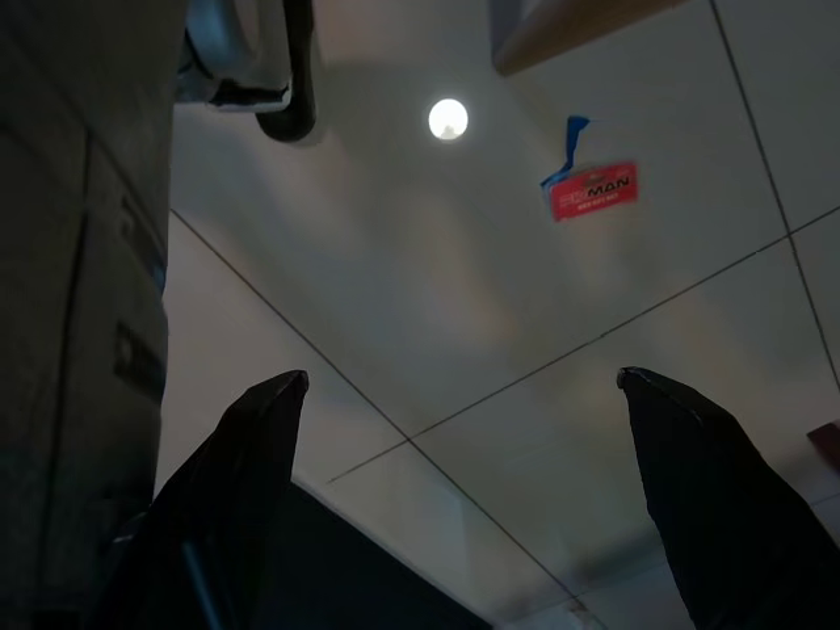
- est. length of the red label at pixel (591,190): 96 millimeters
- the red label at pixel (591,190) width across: 44 millimeters
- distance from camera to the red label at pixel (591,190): 584 millimeters
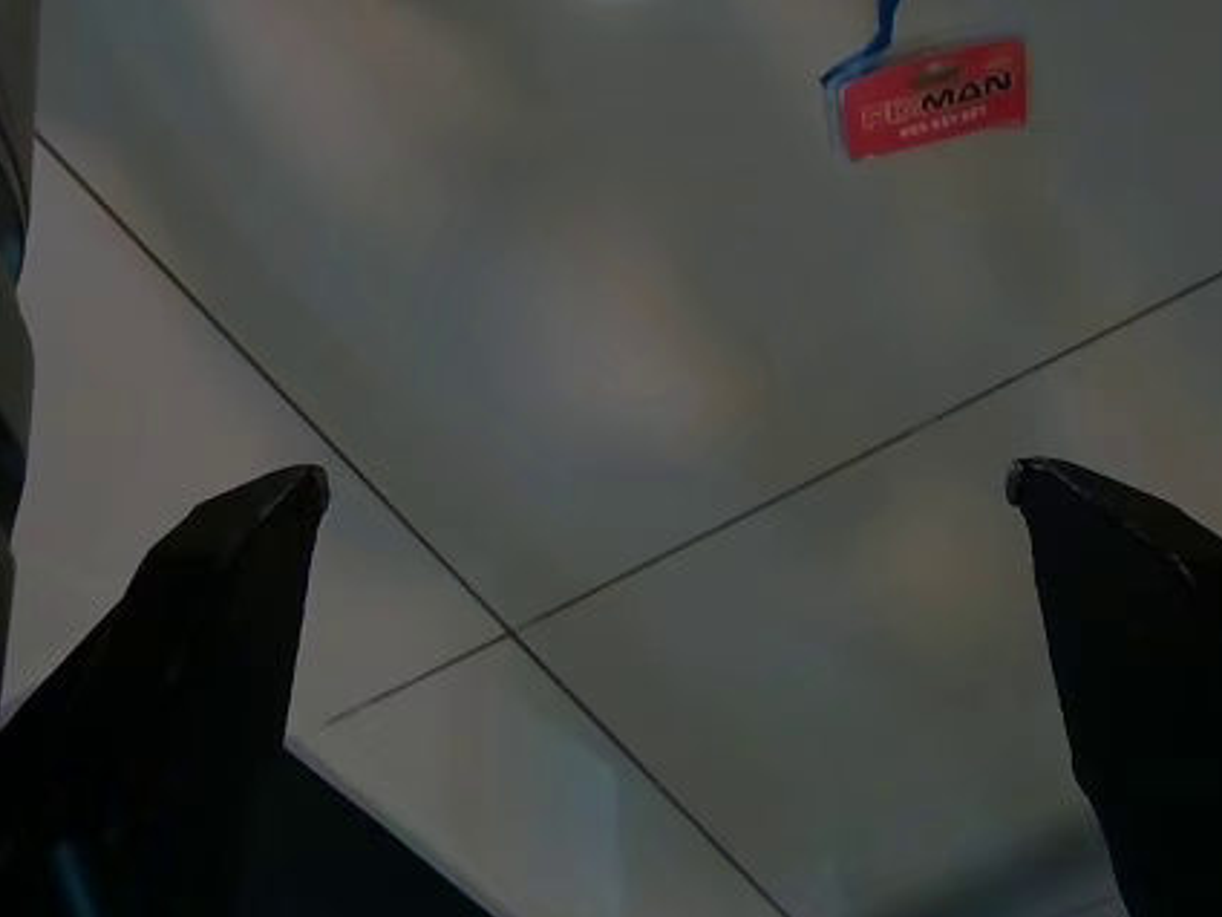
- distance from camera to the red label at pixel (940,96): 592 millimeters
